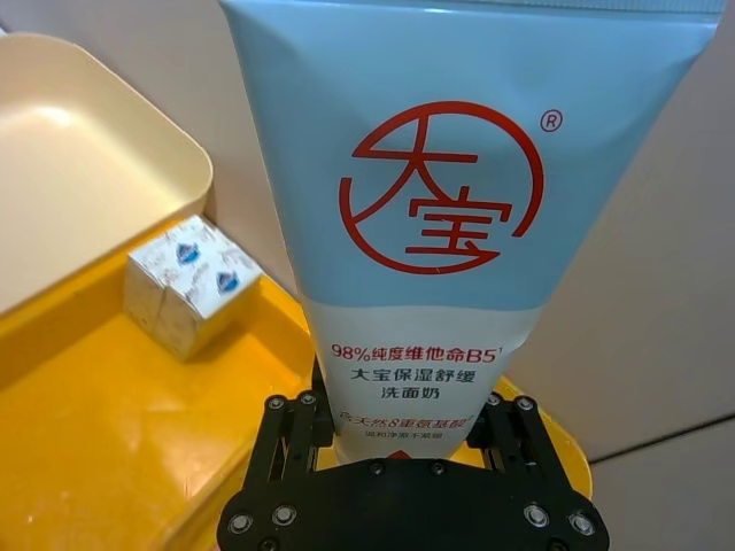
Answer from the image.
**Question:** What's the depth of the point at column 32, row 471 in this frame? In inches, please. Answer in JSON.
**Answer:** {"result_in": 12.1}

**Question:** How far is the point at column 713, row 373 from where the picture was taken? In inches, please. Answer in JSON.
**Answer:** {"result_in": 9.8}

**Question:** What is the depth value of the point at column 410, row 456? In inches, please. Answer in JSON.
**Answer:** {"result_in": 5.7}

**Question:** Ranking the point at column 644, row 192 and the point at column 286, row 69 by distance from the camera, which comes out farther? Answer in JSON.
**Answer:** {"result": "point at column 644, row 192"}

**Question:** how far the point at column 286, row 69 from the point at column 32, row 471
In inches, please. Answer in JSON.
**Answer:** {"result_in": 14.3}

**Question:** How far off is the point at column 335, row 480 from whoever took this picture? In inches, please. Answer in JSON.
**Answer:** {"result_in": 4.6}

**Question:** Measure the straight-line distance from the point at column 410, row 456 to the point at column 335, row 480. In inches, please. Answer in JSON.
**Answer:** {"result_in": 1.4}

